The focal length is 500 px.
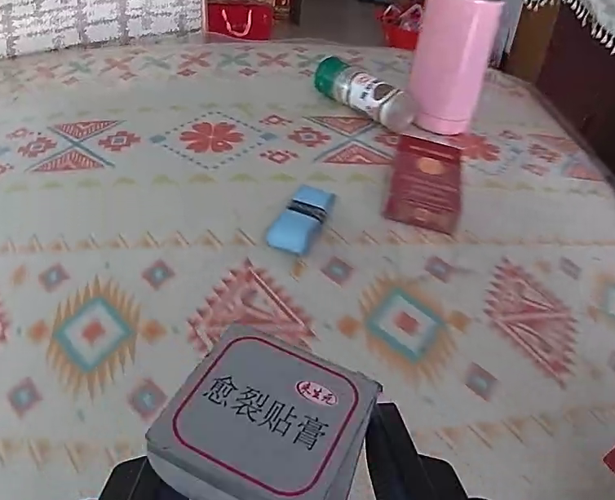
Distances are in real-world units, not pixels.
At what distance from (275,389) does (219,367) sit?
0.038ft

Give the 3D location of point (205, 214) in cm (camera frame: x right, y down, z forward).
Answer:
(-7.3, -2.6, 35.5)

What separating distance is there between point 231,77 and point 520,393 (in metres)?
0.428

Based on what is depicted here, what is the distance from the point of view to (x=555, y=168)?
46.2cm

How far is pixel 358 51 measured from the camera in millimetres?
617

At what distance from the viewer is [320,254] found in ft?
1.103

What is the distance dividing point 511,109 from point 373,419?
1.784 feet

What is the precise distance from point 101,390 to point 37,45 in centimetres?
57.4

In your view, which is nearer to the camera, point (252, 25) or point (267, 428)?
point (267, 428)

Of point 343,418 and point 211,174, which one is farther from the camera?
point 211,174

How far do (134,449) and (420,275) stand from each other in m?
0.210

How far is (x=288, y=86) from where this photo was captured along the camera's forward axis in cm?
51.9

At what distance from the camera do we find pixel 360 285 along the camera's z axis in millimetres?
319

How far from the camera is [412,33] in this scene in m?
2.455

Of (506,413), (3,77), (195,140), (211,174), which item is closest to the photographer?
(506,413)

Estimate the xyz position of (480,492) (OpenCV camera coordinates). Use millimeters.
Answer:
(89, 121, 223)

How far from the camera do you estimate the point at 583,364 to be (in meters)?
0.288

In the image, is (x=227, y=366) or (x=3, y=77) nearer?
(x=227, y=366)

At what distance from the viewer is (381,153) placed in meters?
0.435

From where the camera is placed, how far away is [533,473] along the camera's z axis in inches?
9.11

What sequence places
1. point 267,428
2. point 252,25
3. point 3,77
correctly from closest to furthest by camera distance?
point 267,428, point 3,77, point 252,25

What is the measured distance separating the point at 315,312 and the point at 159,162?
194mm

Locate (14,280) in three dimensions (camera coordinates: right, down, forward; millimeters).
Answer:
(-195, 17, 293)
